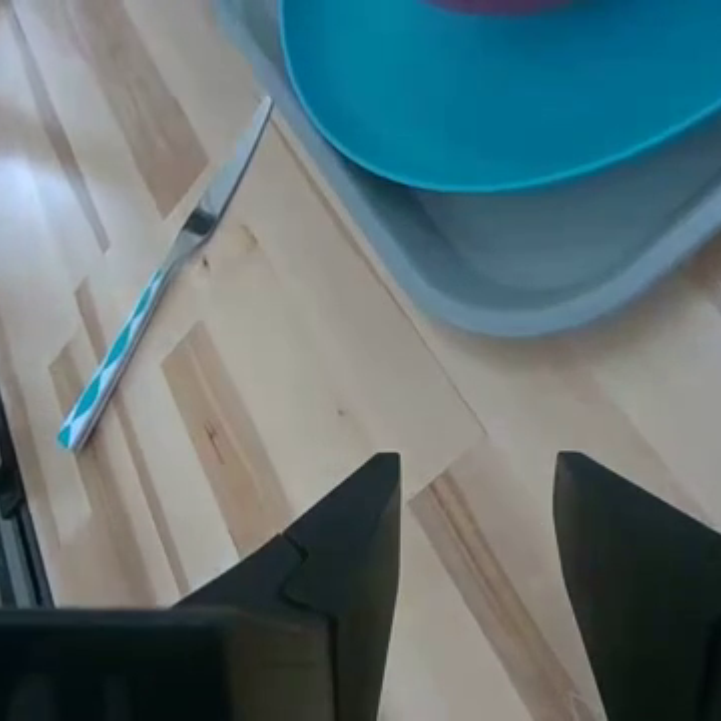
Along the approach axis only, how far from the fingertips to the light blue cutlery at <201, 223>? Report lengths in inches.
10.6 in.

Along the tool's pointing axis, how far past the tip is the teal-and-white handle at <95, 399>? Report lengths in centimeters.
24.6 cm.

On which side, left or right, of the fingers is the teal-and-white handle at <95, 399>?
Left.

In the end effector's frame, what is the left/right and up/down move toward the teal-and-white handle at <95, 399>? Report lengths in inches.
Left 7.7 in / down 3.7 in.

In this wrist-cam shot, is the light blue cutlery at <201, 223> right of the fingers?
No.

